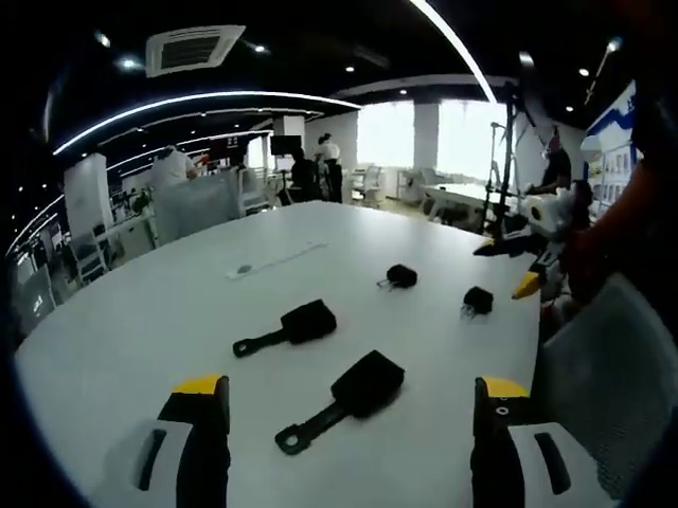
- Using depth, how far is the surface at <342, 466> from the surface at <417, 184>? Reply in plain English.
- Straight-line distance, the surface at <342, 466> to the surface at <417, 184>: 447.7 cm.
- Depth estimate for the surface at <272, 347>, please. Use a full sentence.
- The surface at <272, 347> has a depth from the camera of 28.6 cm.
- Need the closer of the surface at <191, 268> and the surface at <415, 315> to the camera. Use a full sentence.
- The surface at <191, 268> and the surface at <415, 315> differ in depth, and the closer of them is the surface at <415, 315>.
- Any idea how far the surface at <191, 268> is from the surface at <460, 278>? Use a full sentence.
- The actual distance between the surface at <191, 268> and the surface at <460, 278> is close to 66.7 cm.
